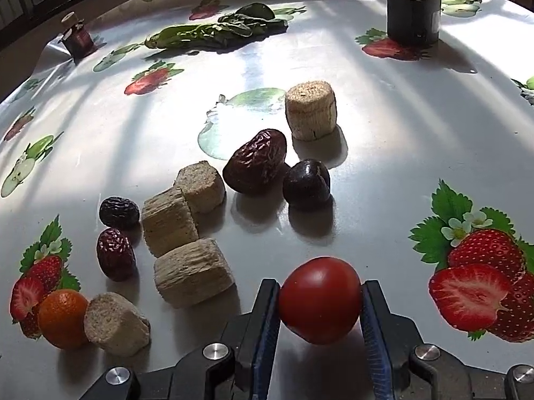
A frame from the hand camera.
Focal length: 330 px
[request] So how far away from us is the tomato @ x=320, y=301 in this picture?
[reply] 10.7cm
[request] Please work out how wide the tomato @ x=320, y=301 is.
[reply] 2.9cm
[request] I want to know how far the orange @ x=64, y=308 is from the camera.
[reply] 11.8cm
